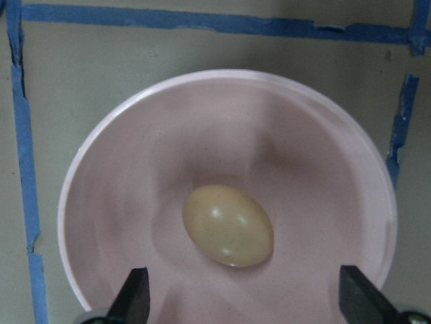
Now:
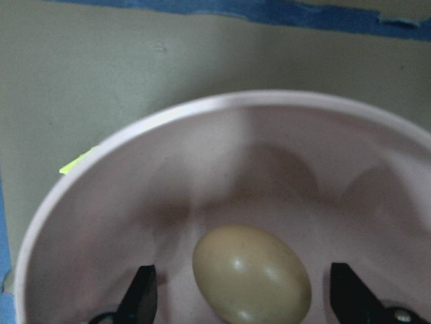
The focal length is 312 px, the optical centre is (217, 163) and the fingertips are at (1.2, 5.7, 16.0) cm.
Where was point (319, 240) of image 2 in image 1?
[280, 198]
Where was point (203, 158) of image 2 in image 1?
[188, 134]
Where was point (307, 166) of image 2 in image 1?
[266, 137]
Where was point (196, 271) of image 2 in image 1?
[184, 218]
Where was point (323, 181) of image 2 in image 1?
[278, 149]
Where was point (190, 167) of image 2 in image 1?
[179, 142]
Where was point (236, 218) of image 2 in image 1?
[216, 183]
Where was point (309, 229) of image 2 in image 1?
[272, 189]
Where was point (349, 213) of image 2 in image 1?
[300, 174]
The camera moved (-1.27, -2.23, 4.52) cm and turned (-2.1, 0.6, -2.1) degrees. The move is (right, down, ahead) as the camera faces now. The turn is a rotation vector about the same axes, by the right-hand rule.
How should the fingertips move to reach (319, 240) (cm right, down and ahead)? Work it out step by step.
In image 1: (280, 198)
Lens distortion: small
Without the rotation = (280, 198) rotated by (2.1, -0.6, 2.1) degrees = (275, 189)
Disparity in y = 189 − 240 = -51 px
Pixels from centre = 189 − 163 = 26 px
Depth = (focal length × move down − pixels from centre × move ahead) ÷ disparity = (312 × (-2.23) − 26 × 4.52) ÷ (-51) = (-695.76 − 117.52) ÷ (-51) = -813.28 ÷ (-51) = 15.9 cm
Right of the camera = (x − centre x) × depth ÷ focal length = (319 − 217) × 15.9 ÷ 312 = 5.2 cm
Down from the camera = (y − centre y) × depth ÷ focal length = (240 − 163) × 15.9 ÷ 312 = 3.9 cm
From the fingertips = (right, down, depth) − fingertips = (5.2, 3.9, 15.9) − (1.2, 5.7, 16.0) = (4.0, -1.8, -0.1) cm
Would closing now pinch that exact spot? maybe
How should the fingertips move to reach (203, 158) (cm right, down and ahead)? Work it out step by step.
In image 1: (188, 134)
Lens distortion: small
Without the rotation = (188, 134) rotated by (2.1, -0.6, 2.1) degrees = (186, 121)
Disparity in y = 121 − 158 = -37 px
Pixels from centre = 121 − 163 = -42 px
Depth = (focal length × move down − pixels from centre × move ahead) ÷ disparity = (312 × (-2.23) − (-42) × 4.52) ÷ (-37) = (-695.76 − (-189.84)) ÷ (-37) = -505.92 ÷ (-37) = 13.7 cm
Right of the camera = (x − centre x) × depth ÷ focal length = (203 − 217) × 13.7 ÷ 312 = -0.6 cm
Down from the camera = (y − centre y) × depth ÷ focal length = (158 − 163) × 13.7 ÷ 312 = -0.2 cm
From the fingertips = (right, down, depth) − fingertips = (-0.6, -0.2, 13.7) − (1.2, 5.7, 16.0) = (-1.8, -5.9, -2.3) cm
Would closing now pinch that exact spot? no
